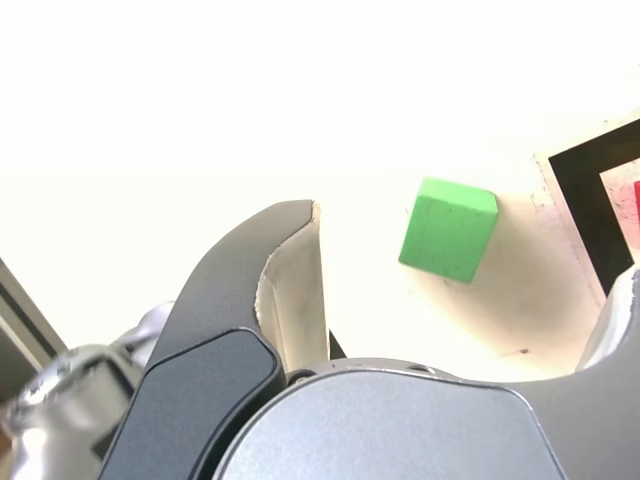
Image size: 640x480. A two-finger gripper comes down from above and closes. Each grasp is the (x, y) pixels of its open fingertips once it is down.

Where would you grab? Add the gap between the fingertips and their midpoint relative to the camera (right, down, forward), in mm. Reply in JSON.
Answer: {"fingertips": [[393, 206], [502, 235]], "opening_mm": 62, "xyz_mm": [74, -11, 222]}

